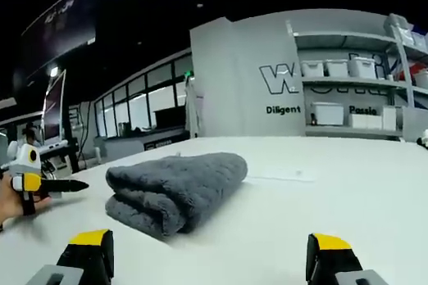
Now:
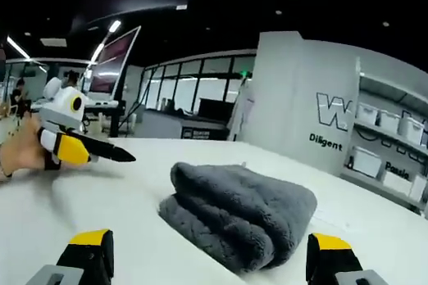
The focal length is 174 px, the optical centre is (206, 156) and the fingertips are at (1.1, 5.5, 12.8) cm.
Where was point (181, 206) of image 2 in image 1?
[118, 201]
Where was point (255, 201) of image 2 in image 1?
[159, 175]
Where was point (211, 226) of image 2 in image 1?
[137, 207]
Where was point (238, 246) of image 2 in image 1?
[154, 215]
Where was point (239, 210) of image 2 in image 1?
[147, 186]
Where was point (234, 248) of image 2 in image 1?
[152, 218]
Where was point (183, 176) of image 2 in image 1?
[113, 177]
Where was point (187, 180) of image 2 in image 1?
[116, 179]
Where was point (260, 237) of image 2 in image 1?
[162, 201]
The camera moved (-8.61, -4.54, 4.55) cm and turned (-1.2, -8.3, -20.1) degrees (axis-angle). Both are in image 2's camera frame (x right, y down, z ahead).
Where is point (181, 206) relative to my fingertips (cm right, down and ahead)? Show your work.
Match in image 1: (118, 201)
Lens distortion: too large to triangulate
Estimated depth: about 22.0 cm
Right of the camera: about -3.3 cm
Down from the camera: about 6.7 cm
From the fingertips = (right, down, depth) - fingertips = (-3.3, 6.7, 22.0) - (1.1, 5.5, 12.8) = (-4.4, 1.2, 9.2) cm
Would closing now pinch that exact spot? no
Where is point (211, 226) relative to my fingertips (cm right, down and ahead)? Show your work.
Match in image 1: (137, 207)
Lens distortion: too large to triangulate
Estimated depth: about 18.8 cm
Right of the camera: about 0.6 cm
Down from the camera: about 8.1 cm
From the fingertips = (right, down, depth) - fingertips = (0.6, 8.1, 18.8) - (1.1, 5.5, 12.8) = (-0.5, 2.6, 6.0) cm
Would closing now pinch that exact spot? no
